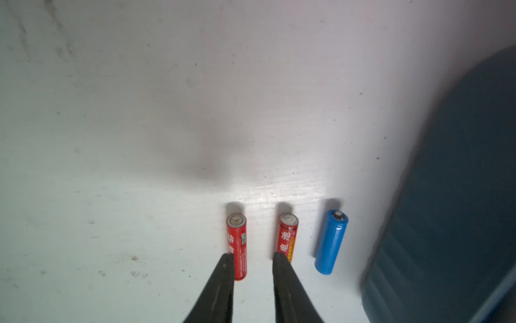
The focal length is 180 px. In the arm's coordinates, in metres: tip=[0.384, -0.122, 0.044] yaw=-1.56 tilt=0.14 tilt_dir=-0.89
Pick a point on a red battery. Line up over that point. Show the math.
Red battery: at (236, 246)
Where the gripper would land: (250, 217)
Error right in the image ≈ -0.010 m
Error up in the image ≈ -0.011 m
Image right, in the arm's axes = (cos(yaw), sin(yaw)) = (cos(-1.56), sin(-1.56)) = (0.011, -1.000)
Image up, in the arm's axes = (-sin(yaw), cos(yaw)) = (1.000, 0.011)
Move = error right · image right + error up · image up = -0.010 · (0.011, -1.000) + (-0.011) · (1.000, 0.011) = (-0.011, 0.010) m
New position = tip + move = (0.384, -0.122) + (-0.011, 0.010) = (0.373, -0.112) m
Distance to move = √((-0.011)² + 0.010²) = 0.015 m
Lined up already (within 0.02 m)? 0.015 < 0.02, so yes
